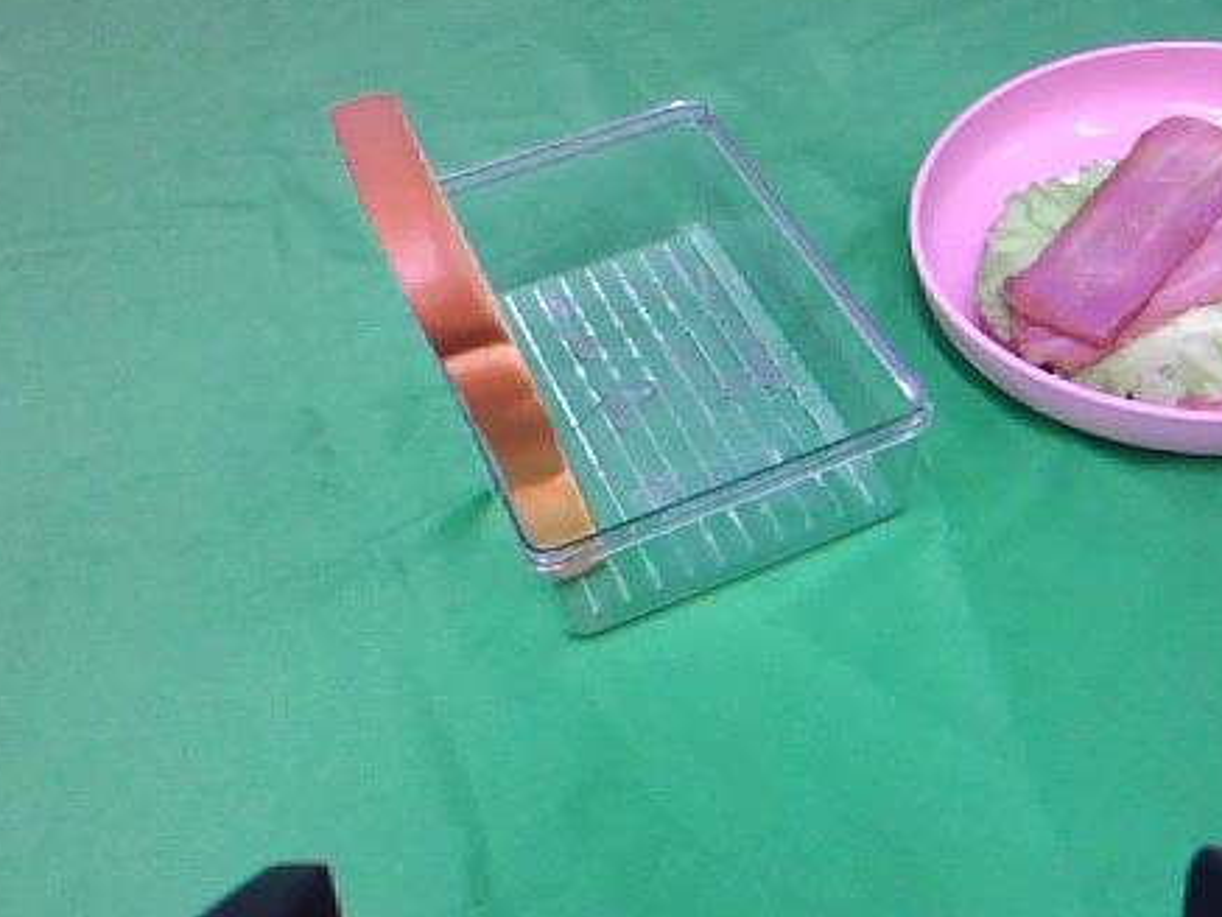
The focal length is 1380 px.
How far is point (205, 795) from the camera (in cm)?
41.2
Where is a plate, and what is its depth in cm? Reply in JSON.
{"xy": [1075, 113], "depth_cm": 55.9}
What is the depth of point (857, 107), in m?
0.60
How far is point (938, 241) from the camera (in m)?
0.52
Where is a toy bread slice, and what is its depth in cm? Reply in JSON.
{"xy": [440, 275], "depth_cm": 36.2}
